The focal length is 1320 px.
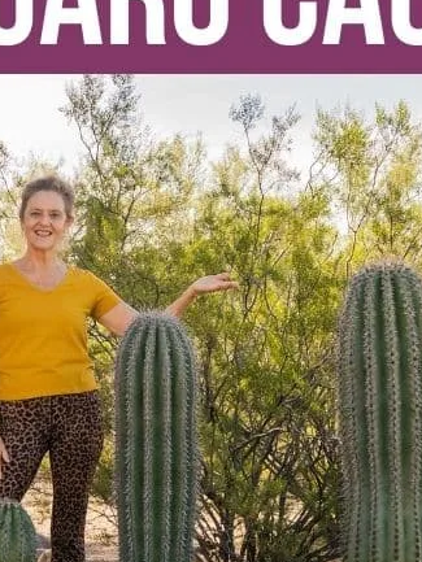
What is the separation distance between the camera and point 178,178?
8.50 m

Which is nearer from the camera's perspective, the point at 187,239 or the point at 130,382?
the point at 130,382

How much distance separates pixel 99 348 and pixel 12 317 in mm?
2851

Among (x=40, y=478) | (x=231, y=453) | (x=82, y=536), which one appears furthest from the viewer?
(x=40, y=478)

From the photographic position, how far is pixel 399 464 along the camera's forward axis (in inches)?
185

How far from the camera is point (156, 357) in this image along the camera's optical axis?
5.10 meters

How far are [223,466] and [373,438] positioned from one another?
306 centimetres

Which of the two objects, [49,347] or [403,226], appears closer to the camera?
[49,347]

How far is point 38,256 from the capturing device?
18.0 feet

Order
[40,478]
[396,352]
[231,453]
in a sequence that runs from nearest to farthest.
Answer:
[396,352], [231,453], [40,478]

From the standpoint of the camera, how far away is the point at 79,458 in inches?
216

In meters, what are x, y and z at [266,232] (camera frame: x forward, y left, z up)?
(8.06, -0.34, 0.29)

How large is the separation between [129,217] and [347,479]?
3.83 meters

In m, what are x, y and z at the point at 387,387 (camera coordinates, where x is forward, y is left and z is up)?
(4.72, -0.63, -0.38)

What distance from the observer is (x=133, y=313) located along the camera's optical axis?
18.4ft

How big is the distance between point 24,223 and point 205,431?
8.55 ft

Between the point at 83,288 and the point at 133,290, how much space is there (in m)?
2.42

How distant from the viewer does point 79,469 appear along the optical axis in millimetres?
5495

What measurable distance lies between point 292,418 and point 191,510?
109 inches

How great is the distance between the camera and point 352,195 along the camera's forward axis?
27.4 feet

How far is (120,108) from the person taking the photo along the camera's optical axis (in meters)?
8.36

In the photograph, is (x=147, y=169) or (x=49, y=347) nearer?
(x=49, y=347)

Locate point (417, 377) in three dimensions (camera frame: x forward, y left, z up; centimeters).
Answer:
(475, -74, -34)
